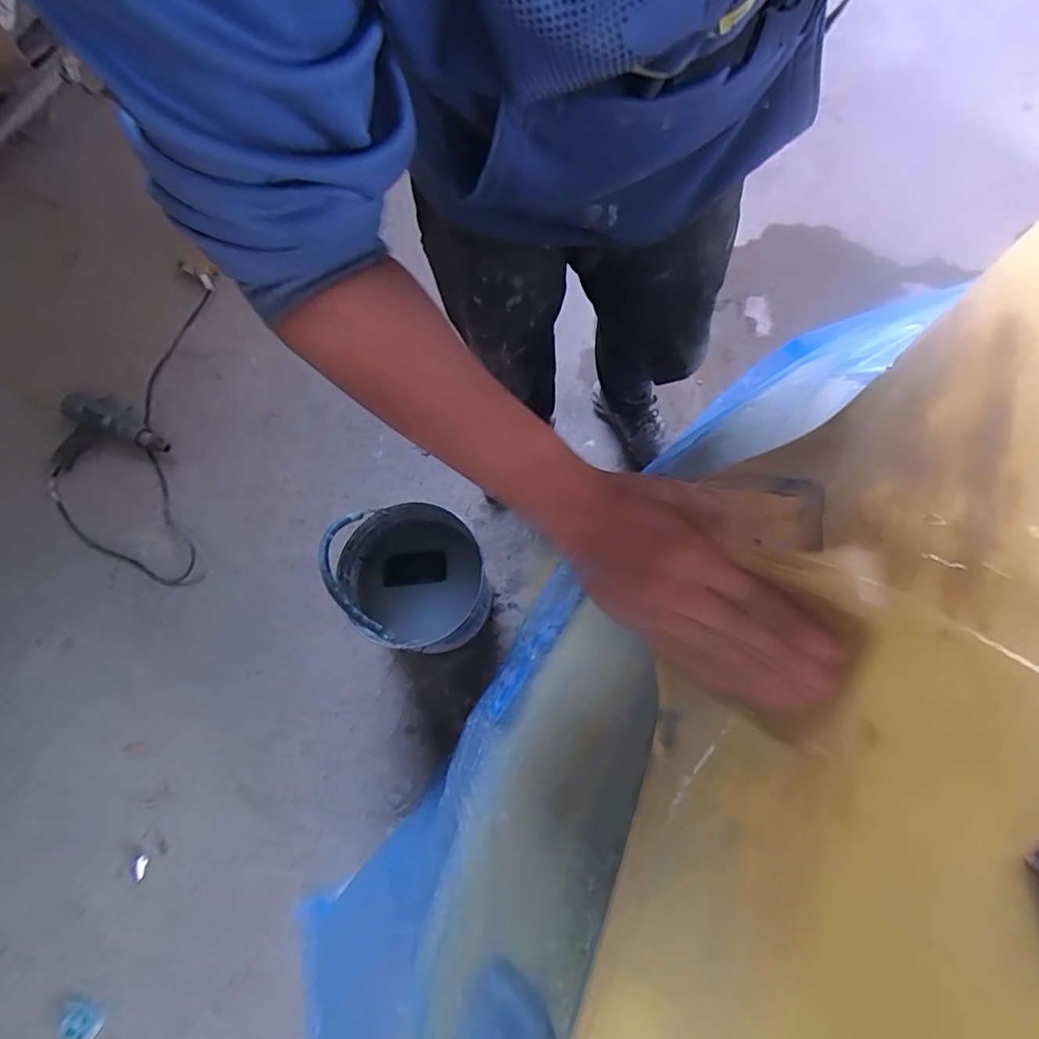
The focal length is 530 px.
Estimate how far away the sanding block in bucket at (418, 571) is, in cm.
111.4
